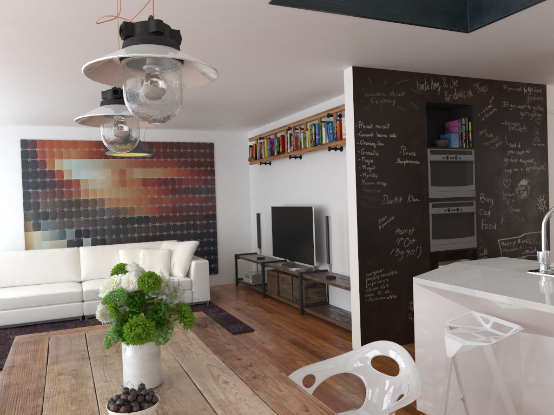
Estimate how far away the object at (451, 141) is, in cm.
472.2
